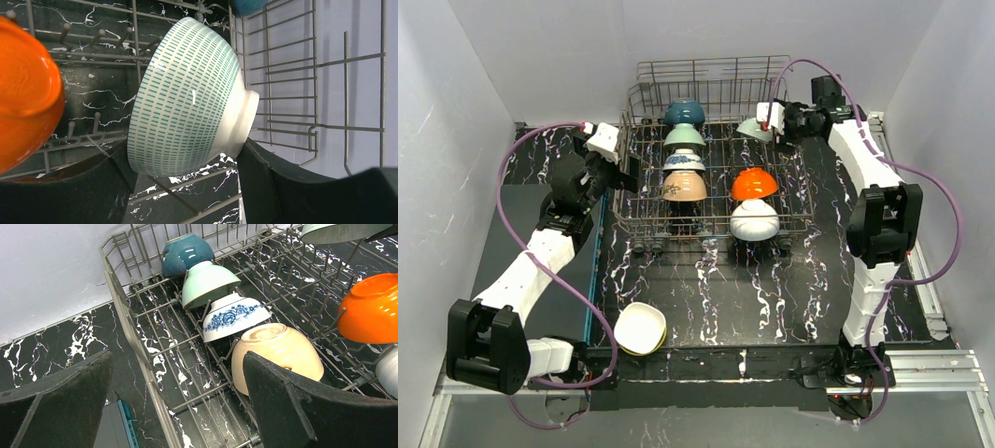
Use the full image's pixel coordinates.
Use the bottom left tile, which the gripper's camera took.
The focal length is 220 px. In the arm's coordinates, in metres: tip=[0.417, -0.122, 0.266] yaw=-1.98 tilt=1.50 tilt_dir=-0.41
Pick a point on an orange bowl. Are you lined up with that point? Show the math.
Orange bowl: at (372, 309)
Where the gripper would land, going straight down: (196, 429)
Error right in the image ~ 0.240 m
Error up in the image ~ 0.108 m
Image right, in the arm's axes = (cos(yaw), sin(yaw)) = (cos(-1.98), sin(-1.98)) = (-0.398, -0.917)
Image up, in the arm's axes = (-sin(yaw), cos(yaw)) = (0.917, -0.398)
Move = error right * image right + error up * image up = 0.240 * (-0.398, -0.917) + 0.108 * (0.917, -0.398) = (0.004, -0.263) m
Target = tip + move = (0.417, -0.122) + (0.004, -0.263) = (0.421, -0.385) m
Distance to move = sqrt(0.004**2 + (-0.263)**2) = 0.263 m
Lined up (within 0.02 m)? 0.263 >= 0.02, so no
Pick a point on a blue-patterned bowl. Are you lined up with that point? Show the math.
Blue-patterned bowl: at (234, 313)
Where the gripper would land, going straight down: (196, 429)
Error right in the image ~ 0.068 m
Error up in the image ~ 0.132 m
Image right, in the arm's axes = (cos(yaw), sin(yaw)) = (cos(-1.98), sin(-1.98)) = (-0.398, -0.917)
Image up, in the arm's axes = (-sin(yaw), cos(yaw)) = (0.917, -0.398)
Move = error right * image right + error up * image up = 0.068 * (-0.398, -0.917) + 0.132 * (0.917, -0.398) = (0.094, -0.115) m
Target = tip + move = (0.417, -0.122) + (0.094, -0.115) = (0.511, -0.237) m
Distance to move = sqrt(0.094**2 + (-0.115)**2) = 0.149 m
Lined up (within 0.02 m)? 0.149 >= 0.02, so no
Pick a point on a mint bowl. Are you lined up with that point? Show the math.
Mint bowl: at (207, 281)
Where the gripper would land, going straight down: (196, 429)
Error right in the image ~ 0.035 m
Error up in the image ~ 0.210 m
Image right, in the arm's axes = (cos(yaw), sin(yaw)) = (cos(-1.98), sin(-1.98)) = (-0.398, -0.917)
Image up, in the arm's axes = (-sin(yaw), cos(yaw)) = (0.917, -0.398)
Move = error right * image right + error up * image up = 0.035 * (-0.398, -0.917) + 0.210 * (0.917, -0.398) = (0.179, -0.116) m
Target = tip + move = (0.417, -0.122) + (0.179, -0.116) = (0.596, -0.238) m
Distance to move = sqrt(0.179**2 + (-0.116)**2) = 0.213 m
Lined up (within 0.02 m)? 0.213 >= 0.02, so no
